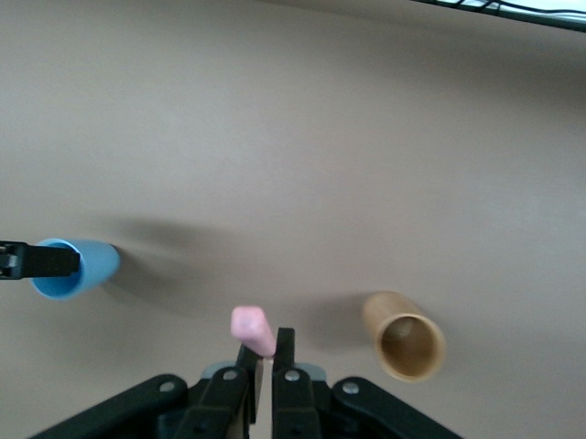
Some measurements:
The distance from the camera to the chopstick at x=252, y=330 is 12 cm.
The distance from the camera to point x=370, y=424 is 10 cm.
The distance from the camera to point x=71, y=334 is 57 cm.
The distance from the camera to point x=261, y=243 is 55 cm.
